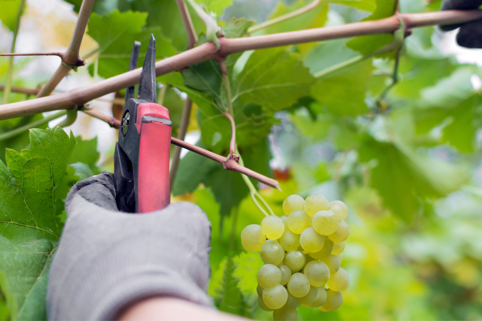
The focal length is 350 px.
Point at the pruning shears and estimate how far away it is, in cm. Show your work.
Location: (142, 143)
Endpoints: (141, 211), (151, 35)
Span in pixels = sqrt((151 - 141)^2 + (211 - 35)^2) = 176 px
True span: about 11.2 cm
Distance from the camera = focal length * true span / span in pixels = 350 * 11.2 / 176 = 22.3 cm
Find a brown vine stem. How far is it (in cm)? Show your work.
Location: (226, 164)
Endpoints: (170, 138), (280, 189)
Span in pixels = sqrt((280 - 170)^2 + (189 - 138)^2) = 121 px
True span: about 8.8 cm
Distance from the camera = focal length * true span / span in pixels = 350 * 8.8 / 121 = 25.5 cm
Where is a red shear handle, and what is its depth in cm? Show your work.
Location: (153, 158)
Endpoints: (153, 104), (153, 210)
Span in pixels = 210 - 104 = 106 px
True span: about 6.6 cm
Distance from the camera = focal length * true span / span in pixels = 350 * 6.6 / 106 = 21.8 cm
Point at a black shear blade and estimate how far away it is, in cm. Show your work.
Location: (149, 74)
Endpoints: (146, 100), (152, 34)
Span in pixels = sqrt((152 - 146)^2 + (100 - 34)^2) = 66 px
True span: about 4.8 cm
Distance from the camera = focal length * true span / span in pixels = 350 * 4.8 / 66 = 25.5 cm
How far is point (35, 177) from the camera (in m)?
0.27
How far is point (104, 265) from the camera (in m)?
0.18
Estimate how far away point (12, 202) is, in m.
0.27
